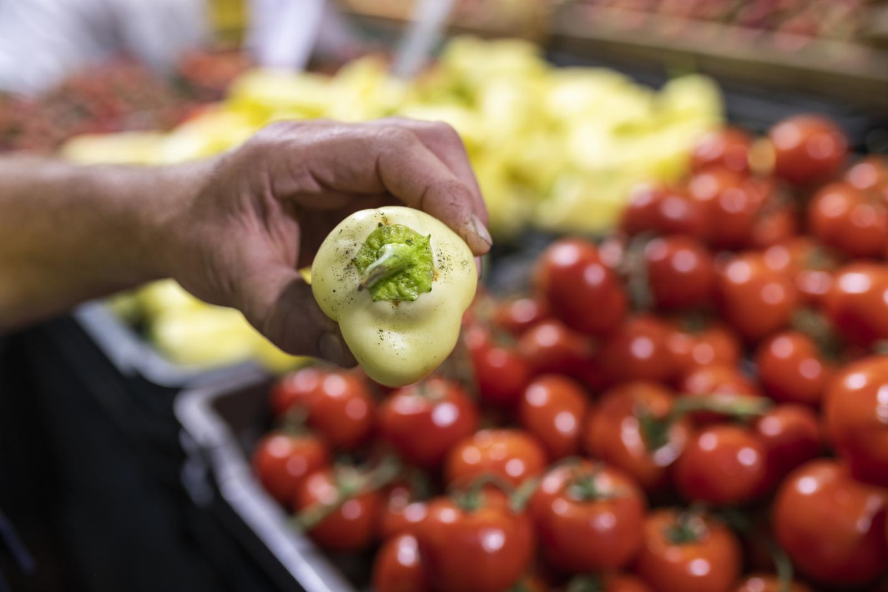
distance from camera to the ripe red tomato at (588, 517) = 0.564 m
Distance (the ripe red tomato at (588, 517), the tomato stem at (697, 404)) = 0.101 m
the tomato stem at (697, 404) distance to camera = 0.615 m
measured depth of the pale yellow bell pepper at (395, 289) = 0.414 m
